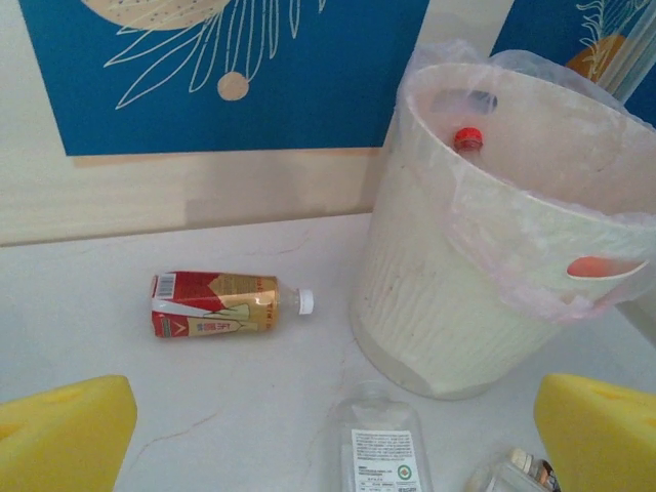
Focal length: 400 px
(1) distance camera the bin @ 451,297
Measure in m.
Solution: 0.349m.
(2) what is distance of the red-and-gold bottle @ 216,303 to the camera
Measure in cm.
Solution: 43.8cm.
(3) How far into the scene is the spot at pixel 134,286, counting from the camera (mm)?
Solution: 504mm.
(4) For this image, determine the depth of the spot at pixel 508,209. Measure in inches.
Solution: 10.4in.
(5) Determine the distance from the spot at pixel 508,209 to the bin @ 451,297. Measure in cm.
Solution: 10.9cm.
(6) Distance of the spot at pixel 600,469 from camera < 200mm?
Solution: Yes.
